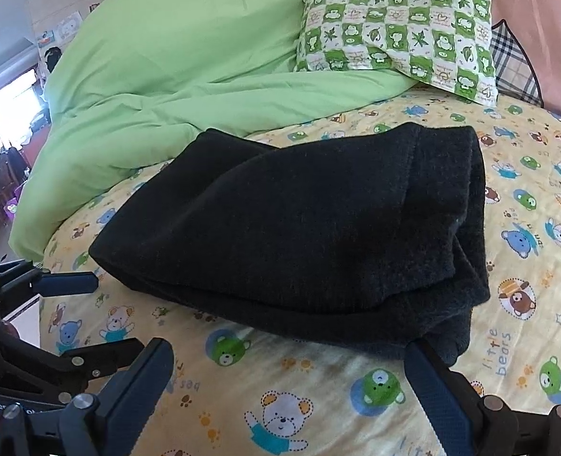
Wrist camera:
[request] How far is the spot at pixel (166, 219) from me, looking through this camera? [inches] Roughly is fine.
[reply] 7in.
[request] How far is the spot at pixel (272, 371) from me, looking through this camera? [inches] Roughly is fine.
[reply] 6in.
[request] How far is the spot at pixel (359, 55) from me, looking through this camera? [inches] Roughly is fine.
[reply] 15in.
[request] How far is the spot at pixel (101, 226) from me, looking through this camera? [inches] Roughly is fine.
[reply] 11in.
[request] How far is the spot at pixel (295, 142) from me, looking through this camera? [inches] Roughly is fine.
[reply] 14in.
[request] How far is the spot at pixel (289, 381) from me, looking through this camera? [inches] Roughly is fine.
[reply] 5in.
